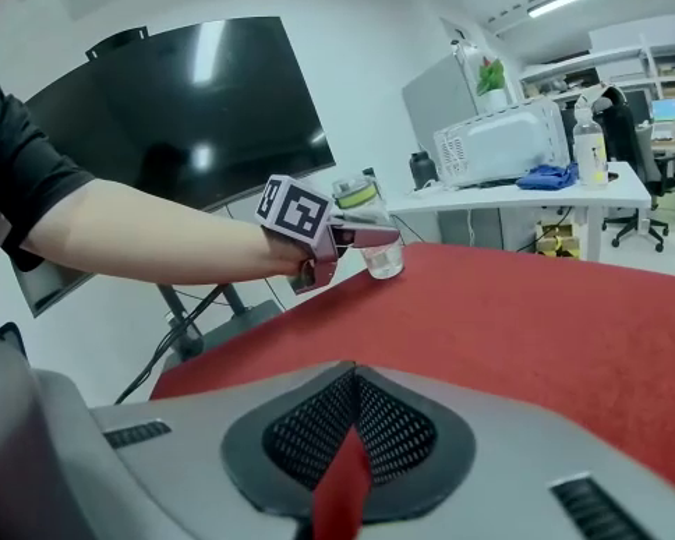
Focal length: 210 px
Which one is more distant from the lens: the tumbler at pixel (382, 253) or the spot at (479, 222)?
the spot at (479, 222)
Along the viewing direction, how far away is the spot at (428, 141)?
1222 mm
I want to know how far the spot at (480, 225) is from the camera.
1135 mm
Which is nearer to us in this shot, the spot at (183, 134) or the spot at (343, 296)?
the spot at (343, 296)
The spot at (398, 176) and the spot at (180, 145): which of them is farther from the lens?
the spot at (398, 176)
How far is the tumbler at pixel (382, 253) from the spot at (343, 296)?
102 mm
